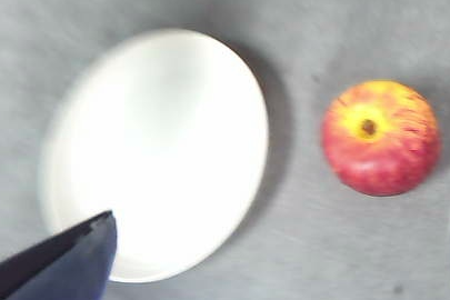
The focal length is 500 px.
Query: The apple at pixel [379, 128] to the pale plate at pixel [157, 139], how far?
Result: Around 211 millimeters.
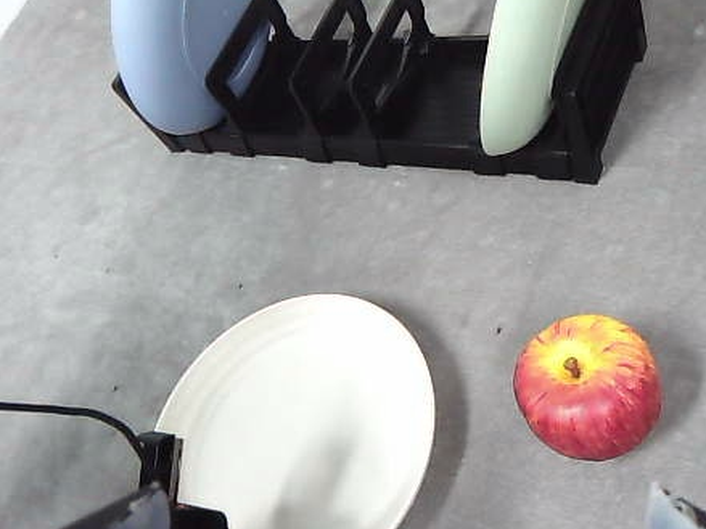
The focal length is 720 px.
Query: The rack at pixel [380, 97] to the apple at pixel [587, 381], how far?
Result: Around 302 millimeters.
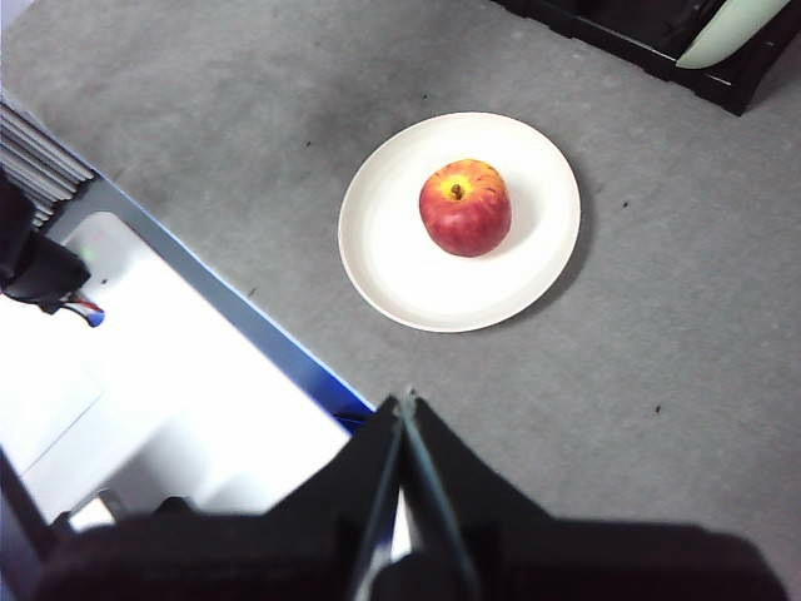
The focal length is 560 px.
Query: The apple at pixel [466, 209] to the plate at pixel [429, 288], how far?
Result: Around 82 millimeters.
